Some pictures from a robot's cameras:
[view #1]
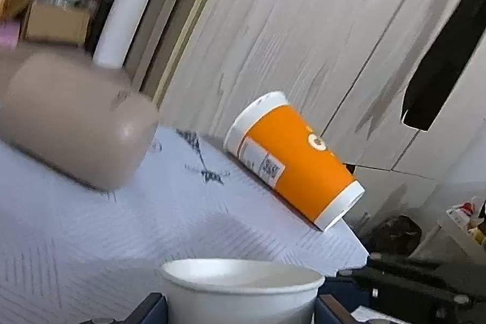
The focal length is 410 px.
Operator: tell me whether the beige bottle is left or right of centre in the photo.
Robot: Left.
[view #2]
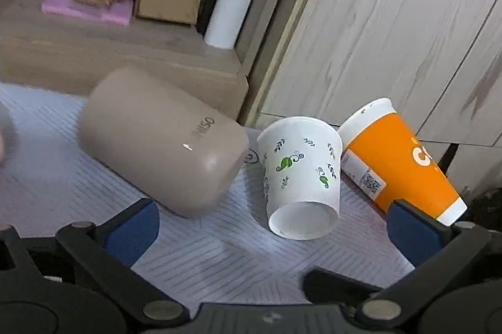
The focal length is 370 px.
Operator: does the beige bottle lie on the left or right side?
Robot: Left.
